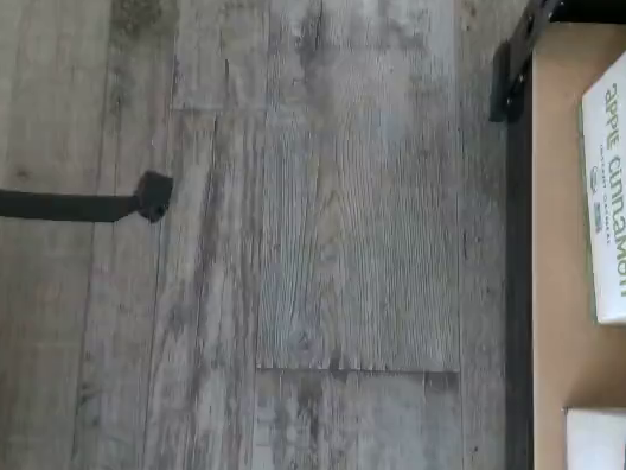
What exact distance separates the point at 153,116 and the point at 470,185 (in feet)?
0.739

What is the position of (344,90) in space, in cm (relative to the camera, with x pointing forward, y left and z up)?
(50.3, -2.2, 10.0)

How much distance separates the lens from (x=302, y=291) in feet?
1.553

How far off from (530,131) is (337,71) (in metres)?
0.153

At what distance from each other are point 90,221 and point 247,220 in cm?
10.8

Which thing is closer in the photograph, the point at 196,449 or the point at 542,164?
the point at 542,164

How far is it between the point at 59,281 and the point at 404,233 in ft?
0.774

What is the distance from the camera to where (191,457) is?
45.4cm

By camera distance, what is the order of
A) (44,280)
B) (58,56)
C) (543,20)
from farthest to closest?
(58,56) > (44,280) > (543,20)

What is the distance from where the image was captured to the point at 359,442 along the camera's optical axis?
45.0 centimetres

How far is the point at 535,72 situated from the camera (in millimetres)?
413

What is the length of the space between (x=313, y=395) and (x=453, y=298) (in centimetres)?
11.1

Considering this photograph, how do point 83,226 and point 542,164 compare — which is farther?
point 83,226

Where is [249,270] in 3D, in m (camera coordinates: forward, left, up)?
(0.478, 0.043, -0.023)

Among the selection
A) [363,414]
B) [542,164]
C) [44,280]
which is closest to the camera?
[542,164]

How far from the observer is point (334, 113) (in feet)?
1.640

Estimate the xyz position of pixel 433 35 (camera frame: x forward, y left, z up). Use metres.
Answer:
(0.508, -0.084, 0.140)

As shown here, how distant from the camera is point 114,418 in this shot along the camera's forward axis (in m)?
0.463

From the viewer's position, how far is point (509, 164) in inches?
18.76

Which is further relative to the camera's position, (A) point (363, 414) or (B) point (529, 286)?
(A) point (363, 414)

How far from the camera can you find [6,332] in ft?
1.574

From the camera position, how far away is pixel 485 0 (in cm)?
51.2

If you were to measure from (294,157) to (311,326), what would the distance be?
0.386 ft
